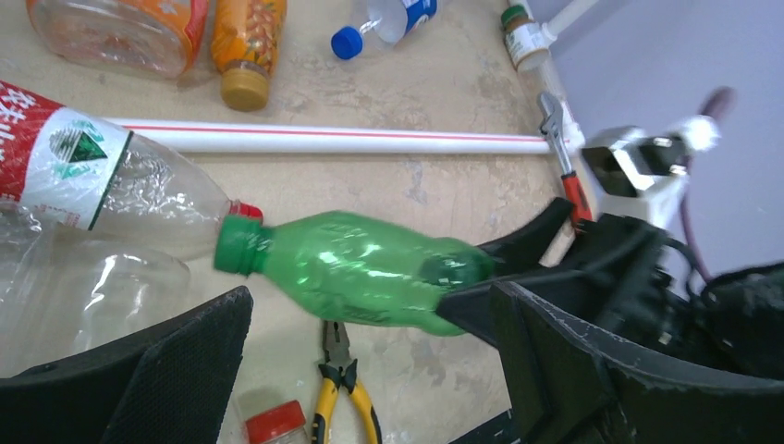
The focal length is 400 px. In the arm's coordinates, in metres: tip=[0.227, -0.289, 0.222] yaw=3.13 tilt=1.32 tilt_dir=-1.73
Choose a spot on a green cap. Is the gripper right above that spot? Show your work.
Green cap: pixel (243, 236)
Spot straight below the gripper: (251, 353)
Offset right in the picture ≈ -0.041 m
Offset up in the picture ≈ 0.034 m
Picture right, in the arm's axes = (cos(yaw), sin(yaw)) = (cos(3.13), sin(3.13)) = (-1.000, 0.012)
Picture up, in the arm's axes = (-sin(yaw), cos(yaw)) = (-0.012, -1.000)
Move = offset right · picture right + offset up · picture up = -0.041 · (-1.000, 0.012) + 0.034 · (-0.012, -1.000) = (0.041, -0.034) m
Target = tip + move = (0.227, -0.289) + (0.041, -0.034) = (0.268, -0.323) m
Length of the move = √(0.041² + (-0.034)²) = 0.053 m
Lined up (within 0.02 m)? 0.053 ≥ 0.02, so no
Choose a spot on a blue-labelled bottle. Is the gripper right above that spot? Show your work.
Blue-labelled bottle: pixel (385, 18)
Spot straight below the gripper: (251, 353)
Offset right in the picture ≈ 0.082 m
Offset up in the picture ≈ 0.380 m
Picture right, in the arm's axes = (cos(yaw), sin(yaw)) = (cos(3.13), sin(3.13)) = (-1.000, 0.012)
Picture up, in the arm's axes = (-sin(yaw), cos(yaw)) = (-0.012, -1.000)
Move = offset right · picture right + offset up · picture up = 0.082 · (-1.000, 0.012) + 0.380 · (-0.012, -1.000) = (-0.087, -0.379) m
Target = tip + move = (0.227, -0.289) + (-0.087, -0.379) = (0.140, -0.668) m
Length of the move = √((-0.087)² + (-0.379)²) = 0.389 m
Lined up (within 0.02 m)? 0.389 ≥ 0.02, so no
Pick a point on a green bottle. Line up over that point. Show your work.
Green bottle: pixel (368, 273)
Spot straight below the gripper: (251, 353)
Offset right in the picture ≈ 0.021 m
Offset up in the picture ≈ 0.023 m
Picture right, in the arm's axes = (cos(yaw), sin(yaw)) = (cos(3.13), sin(3.13)) = (-1.000, 0.012)
Picture up, in the arm's axes = (-sin(yaw), cos(yaw)) = (-0.012, -1.000)
Move = offset right · picture right + offset up · picture up = 0.021 · (-1.000, 0.012) + 0.023 · (-0.012, -1.000) = (-0.021, -0.023) m
Target = tip + move = (0.227, -0.289) + (-0.021, -0.023) = (0.206, -0.312) m
Length of the move = √((-0.021)² + (-0.023)²) = 0.031 m
Lined up already (within 0.02 m)? 0.031 ≥ 0.02, so no
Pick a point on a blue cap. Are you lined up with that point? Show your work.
Blue cap: pixel (347, 39)
Spot straight below the gripper: (251, 353)
Offset right in the picture ≈ 0.034 m
Offset up in the picture ≈ 0.308 m
Picture right, in the arm's axes = (cos(yaw), sin(yaw)) = (cos(3.13), sin(3.13)) = (-1.000, 0.012)
Picture up, in the arm's axes = (-sin(yaw), cos(yaw)) = (-0.012, -1.000)
Move = offset right · picture right + offset up · picture up = 0.034 · (-1.000, 0.012) + 0.308 · (-0.012, -1.000) = (-0.038, -0.308) m
Target = tip + move = (0.227, -0.289) + (-0.038, -0.308) = (0.189, -0.597) m
Length of the move = √((-0.038)² + (-0.308)²) = 0.310 m
Lined up (within 0.02 m)? 0.310 ≥ 0.02, so no
